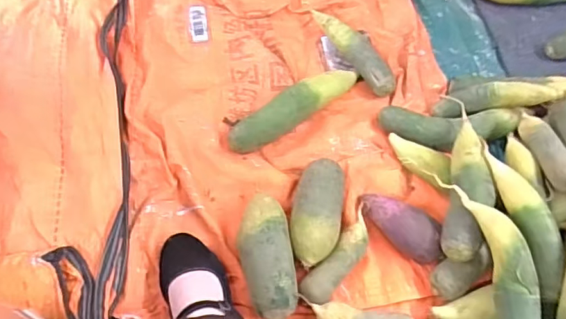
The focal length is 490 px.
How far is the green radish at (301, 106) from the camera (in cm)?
83.7
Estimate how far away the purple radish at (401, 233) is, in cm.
74.3
